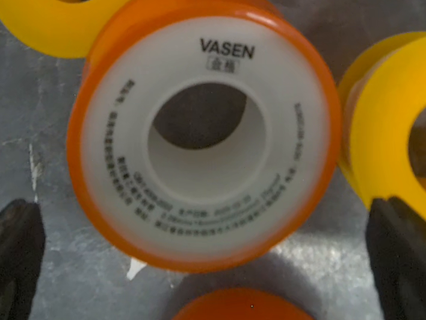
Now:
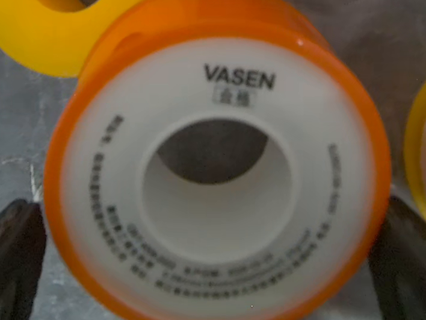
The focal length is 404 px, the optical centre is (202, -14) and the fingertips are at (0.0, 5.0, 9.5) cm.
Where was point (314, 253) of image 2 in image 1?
[283, 193]
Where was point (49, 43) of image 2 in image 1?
[59, 29]
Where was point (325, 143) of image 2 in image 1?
[292, 103]
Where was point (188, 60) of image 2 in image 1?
[188, 35]
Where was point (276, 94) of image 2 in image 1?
[255, 62]
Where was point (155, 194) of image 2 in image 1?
[156, 148]
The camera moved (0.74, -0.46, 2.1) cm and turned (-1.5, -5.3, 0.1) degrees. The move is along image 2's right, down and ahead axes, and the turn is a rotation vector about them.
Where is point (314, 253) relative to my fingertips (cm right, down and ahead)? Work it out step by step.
In image 1: (283, 193)
Lens distortion: small
Corrected for the turn = (283, 193) rotated by (1.5, 5.3, -0.1) degrees = (322, 184)
Disparity in y = 184 − 253 = -69 px
Pixels from centre = 184 − (-14) = 198 px
Depth = (focal length × move down − pixels from centre × move ahead) ÷ disparity = (404 × (-0.46) − 198 × 2.1) ÷ (-69) = (-185.84 − 415.8) ÷ (-69) = -601.64 ÷ (-69) = 8.7 cm
Right of the camera ≈ 2.4 cm
Down from the camera ≈ 5.4 cm
Offset = (right, down, depth) − fingertips = (2.4, 5.4, 8.7) − (0.0, 5.0, 9.5) = (2.4, 0.4, -0.8) cm
Between the fingers? maybe
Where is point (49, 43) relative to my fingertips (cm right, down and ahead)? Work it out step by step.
In image 1: (59, 29)
Lens distortion: small
Corrected for the turn = (59, 29) rotated by (1.5, 5.3, -0.1) degrees = (100, 17)
Disparity in x = 100 − 49 = 51 px
Pixels from centre = 100 − 202 = -102 px
Depth = (focal length × move right − pixels from centre × move ahead) ÷ disparity = (404 × 0.74 − (-102) × 2.1) ÷ 51 = (298.96 − (-214.2)) ÷ 51 = 513.16 ÷ 51 = 10.1 cm
Right of the camera = (x − centre x) × depth ÷ focal length = (49 − 202) × 10.1 ÷ 404 = -3.8 cm
Down from the camera = (y − centre y) × depth ÷ focal length = (43 − (-14)) × 10.1 ÷ 404 = 1.4 cm
Offset = (right, down, depth) − fingertips = (-3.8, 1.4, 10.1) − (0.0, 5.0, 9.5) = (-3.8, -3.6, 0.6) cm
Between the fingers? no
